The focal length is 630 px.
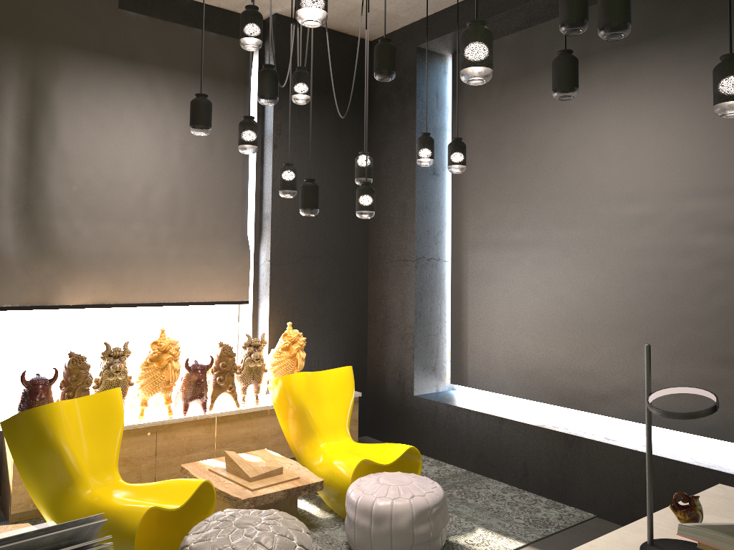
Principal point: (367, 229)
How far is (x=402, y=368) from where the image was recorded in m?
5.82

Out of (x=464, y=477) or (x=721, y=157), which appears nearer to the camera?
(x=721, y=157)

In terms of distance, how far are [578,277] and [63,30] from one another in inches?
172

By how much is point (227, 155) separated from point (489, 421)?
3158 millimetres

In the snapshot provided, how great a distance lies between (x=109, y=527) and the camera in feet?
10.3

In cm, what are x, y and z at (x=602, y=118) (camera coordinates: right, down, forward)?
(179, -84, 481)

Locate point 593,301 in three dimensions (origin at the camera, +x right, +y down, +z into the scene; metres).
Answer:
(1.72, 0.55, 4.79)

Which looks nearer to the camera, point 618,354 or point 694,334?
point 694,334

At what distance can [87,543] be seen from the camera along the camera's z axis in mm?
2150

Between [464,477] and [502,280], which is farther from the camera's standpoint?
[502,280]

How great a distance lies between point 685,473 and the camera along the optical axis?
3.79 m

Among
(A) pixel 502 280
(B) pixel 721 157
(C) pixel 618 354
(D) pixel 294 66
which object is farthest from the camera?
(D) pixel 294 66

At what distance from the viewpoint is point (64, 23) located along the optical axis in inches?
190

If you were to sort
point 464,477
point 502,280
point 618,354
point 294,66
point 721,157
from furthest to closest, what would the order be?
point 294,66 → point 502,280 → point 464,477 → point 618,354 → point 721,157

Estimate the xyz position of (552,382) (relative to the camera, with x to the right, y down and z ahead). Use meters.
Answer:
(1.48, 1.23, 5.05)

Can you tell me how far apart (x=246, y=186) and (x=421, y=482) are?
311cm

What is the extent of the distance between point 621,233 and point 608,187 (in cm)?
36

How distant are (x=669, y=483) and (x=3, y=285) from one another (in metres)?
4.62

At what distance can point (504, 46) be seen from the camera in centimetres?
560

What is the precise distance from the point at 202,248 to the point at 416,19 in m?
2.85

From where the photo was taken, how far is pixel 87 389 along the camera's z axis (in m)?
4.25

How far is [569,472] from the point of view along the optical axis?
4.40 metres

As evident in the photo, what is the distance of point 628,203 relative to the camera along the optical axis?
4610 mm
